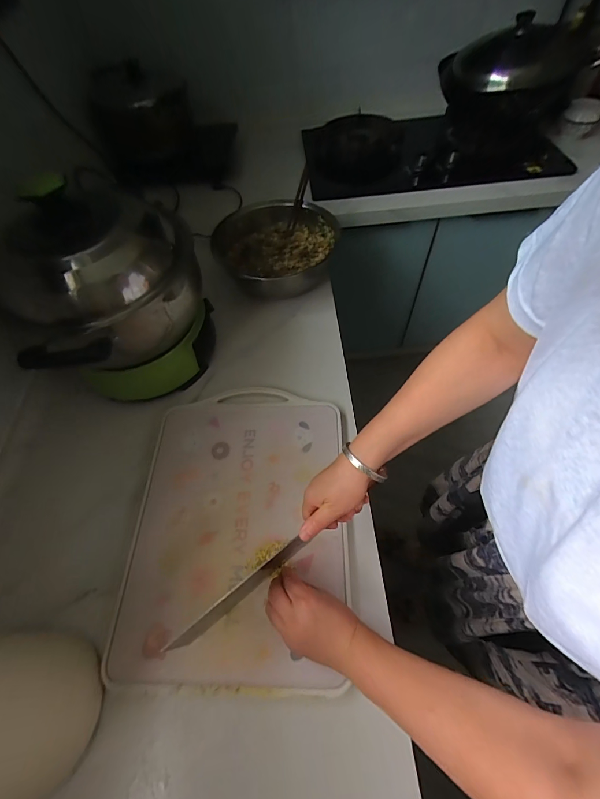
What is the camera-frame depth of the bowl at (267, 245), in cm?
78.3
